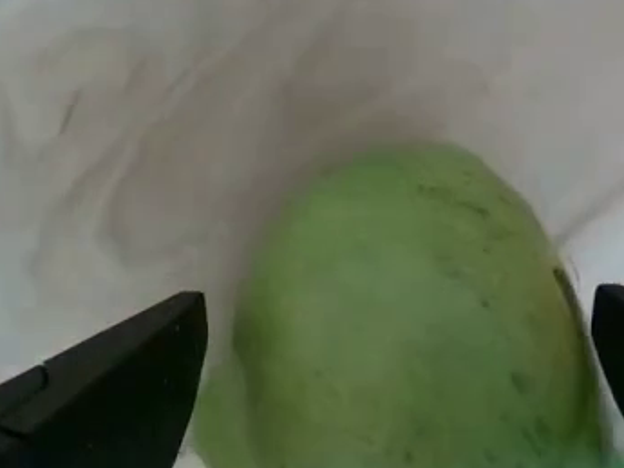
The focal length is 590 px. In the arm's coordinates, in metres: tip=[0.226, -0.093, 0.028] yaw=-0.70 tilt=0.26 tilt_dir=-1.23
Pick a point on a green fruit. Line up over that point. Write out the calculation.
Green fruit: pixel (411, 349)
Going straight down, the gripper lands at: (397, 306)
Offset right in the picture ≈ -0.001 m
Offset up in the picture ≈ 0.002 m
Picture right, in the arm's axes = (cos(yaw), sin(yaw)) = (cos(-0.70), sin(-0.70)) = (0.765, -0.644)
Picture up, in the arm's axes = (-sin(yaw), cos(yaw)) = (0.644, 0.765)
Move = offset right · picture right + offset up · picture up = -0.001 · (0.765, -0.644) + 0.002 · (0.644, 0.765) = (0.001, 0.002) m
Goal = tip + move = (0.226, -0.093) + (0.001, 0.002) = (0.227, -0.091) m
Distance to move = √(0.001² + 0.002²) = 0.002 m
Lined up before the move (within 0.02 m)? 0.002 < 0.02, so yes
